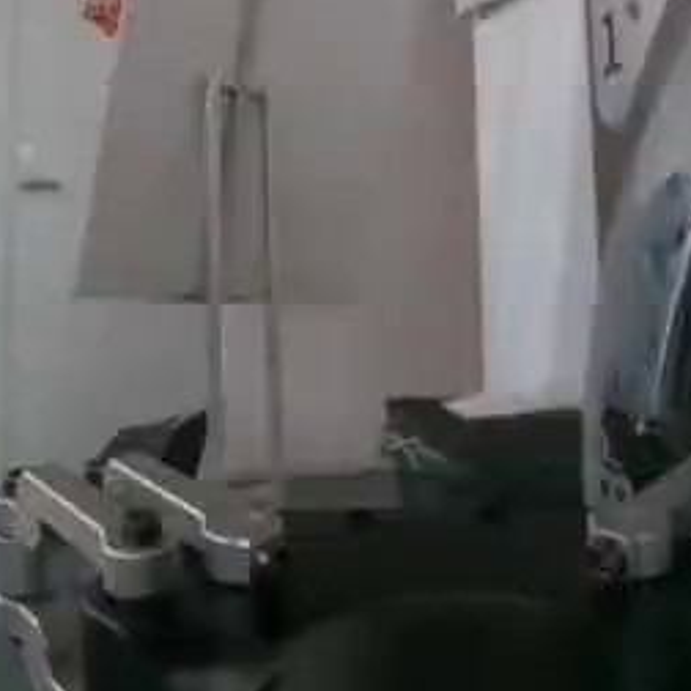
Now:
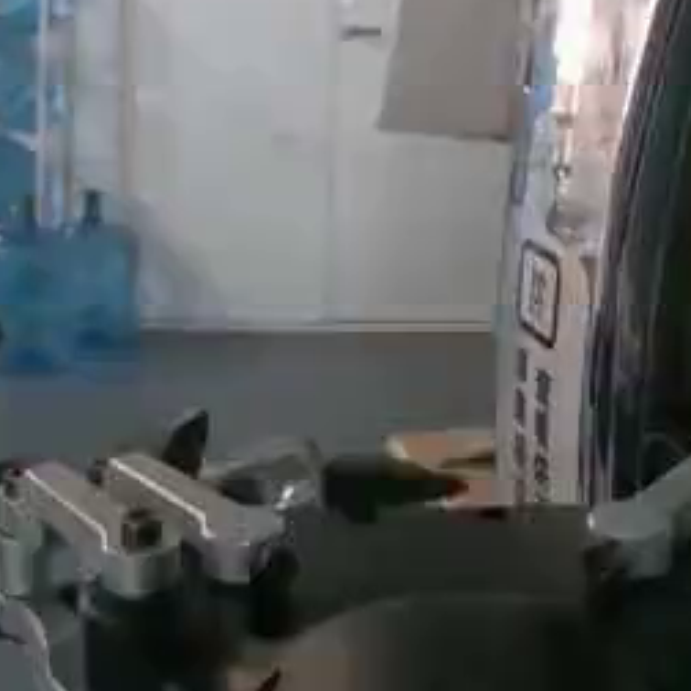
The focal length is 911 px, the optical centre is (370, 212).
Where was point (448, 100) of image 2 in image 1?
[141, 264]
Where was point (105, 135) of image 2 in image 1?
out of view
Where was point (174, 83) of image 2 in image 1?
out of view
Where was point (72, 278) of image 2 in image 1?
out of view
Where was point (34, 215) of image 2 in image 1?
out of view
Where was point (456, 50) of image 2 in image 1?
[148, 217]
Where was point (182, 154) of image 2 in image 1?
out of view
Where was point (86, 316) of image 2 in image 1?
out of view
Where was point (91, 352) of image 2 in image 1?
out of view
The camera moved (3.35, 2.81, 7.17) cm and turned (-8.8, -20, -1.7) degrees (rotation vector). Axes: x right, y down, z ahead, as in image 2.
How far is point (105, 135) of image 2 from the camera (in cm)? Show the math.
Match in image 1: out of view, so can't triangulate
Depth ≈ 357.3 cm
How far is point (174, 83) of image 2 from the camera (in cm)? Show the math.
Match in image 1: out of view, so can't triangulate
Depth ≈ 357.4 cm
